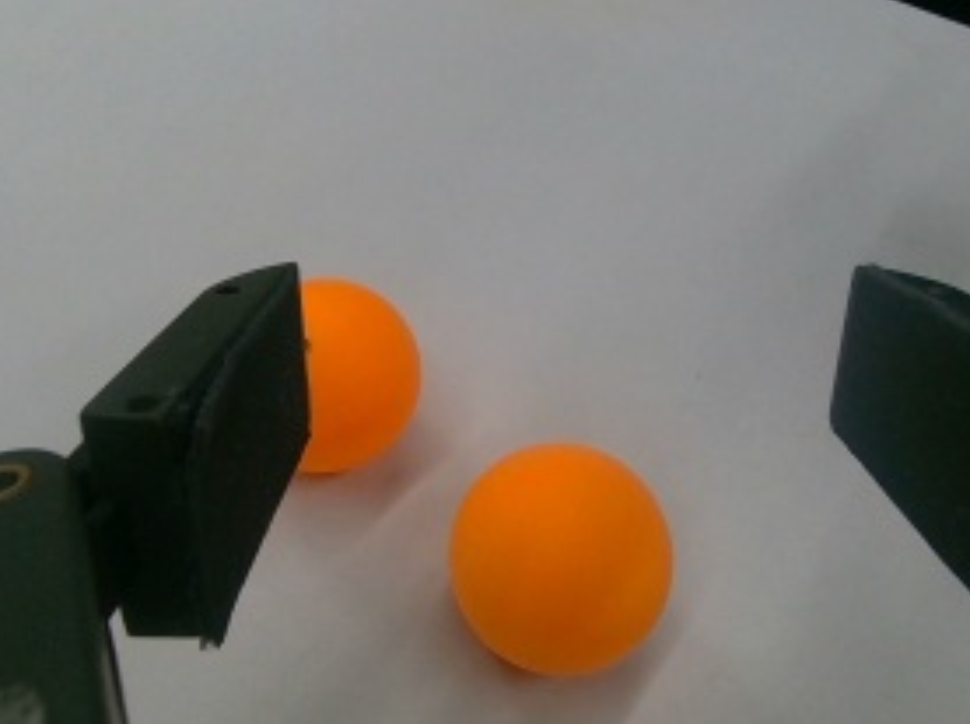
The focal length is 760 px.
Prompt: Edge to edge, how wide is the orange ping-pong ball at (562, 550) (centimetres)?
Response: 3.7

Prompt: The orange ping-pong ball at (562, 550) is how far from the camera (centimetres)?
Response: 12.2

